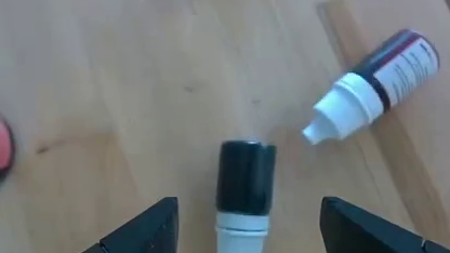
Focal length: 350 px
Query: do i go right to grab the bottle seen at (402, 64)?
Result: yes
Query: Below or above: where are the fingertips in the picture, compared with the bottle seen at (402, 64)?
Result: below
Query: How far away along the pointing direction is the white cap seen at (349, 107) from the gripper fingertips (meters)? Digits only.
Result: 0.013
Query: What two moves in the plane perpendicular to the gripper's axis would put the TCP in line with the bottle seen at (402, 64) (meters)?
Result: 0.043 to the right and 0.045 up
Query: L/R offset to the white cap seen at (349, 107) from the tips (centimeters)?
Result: 2.8 to the right
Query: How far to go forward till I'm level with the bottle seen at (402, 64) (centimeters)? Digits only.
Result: 1.4
